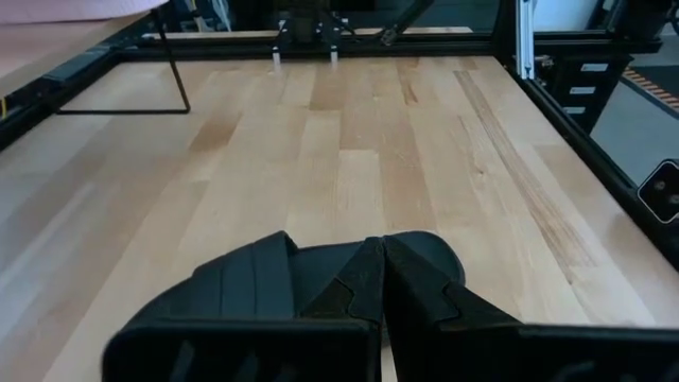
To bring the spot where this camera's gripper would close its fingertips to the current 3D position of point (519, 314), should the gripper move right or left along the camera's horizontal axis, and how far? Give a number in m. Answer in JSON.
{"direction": "right", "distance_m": 0.122}

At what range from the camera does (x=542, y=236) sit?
311 millimetres

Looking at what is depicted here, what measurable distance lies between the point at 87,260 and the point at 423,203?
1.038ft

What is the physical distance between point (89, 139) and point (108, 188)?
0.440 ft

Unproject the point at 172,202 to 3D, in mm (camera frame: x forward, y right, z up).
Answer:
(361, -180, -7)

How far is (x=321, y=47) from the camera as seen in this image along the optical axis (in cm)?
65.4

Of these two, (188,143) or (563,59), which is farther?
(563,59)

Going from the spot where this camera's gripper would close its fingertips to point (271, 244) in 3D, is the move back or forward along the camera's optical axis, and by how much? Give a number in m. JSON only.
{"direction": "forward", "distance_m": 0.125}

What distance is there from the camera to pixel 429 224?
12.84 inches

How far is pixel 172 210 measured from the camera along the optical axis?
35.1cm

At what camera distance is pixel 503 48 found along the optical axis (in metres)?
0.637

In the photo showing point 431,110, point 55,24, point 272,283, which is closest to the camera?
point 272,283

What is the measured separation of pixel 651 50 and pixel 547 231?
23.14 inches

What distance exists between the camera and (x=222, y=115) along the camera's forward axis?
0.507 m

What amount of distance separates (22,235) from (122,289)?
0.467 feet

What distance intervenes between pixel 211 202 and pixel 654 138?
8.365 ft

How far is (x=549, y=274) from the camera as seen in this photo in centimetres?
28.1

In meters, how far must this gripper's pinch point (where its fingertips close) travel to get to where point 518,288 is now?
0.215

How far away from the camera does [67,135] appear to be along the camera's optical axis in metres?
0.472

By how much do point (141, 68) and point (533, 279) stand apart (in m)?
0.728

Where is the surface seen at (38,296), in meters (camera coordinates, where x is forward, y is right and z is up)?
(0.275, -0.246, -0.082)

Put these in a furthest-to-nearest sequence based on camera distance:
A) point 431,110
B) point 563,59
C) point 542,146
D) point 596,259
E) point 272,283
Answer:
point 563,59 → point 431,110 → point 542,146 → point 596,259 → point 272,283

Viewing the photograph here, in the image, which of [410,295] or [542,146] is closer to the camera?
[410,295]

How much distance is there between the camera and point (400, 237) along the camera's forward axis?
28.2 centimetres

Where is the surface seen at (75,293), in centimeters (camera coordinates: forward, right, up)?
(27.7, -21.7, -8.0)

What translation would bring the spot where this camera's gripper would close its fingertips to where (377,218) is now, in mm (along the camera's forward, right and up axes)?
(225, 23, -3)

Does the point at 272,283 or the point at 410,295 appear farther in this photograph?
the point at 272,283
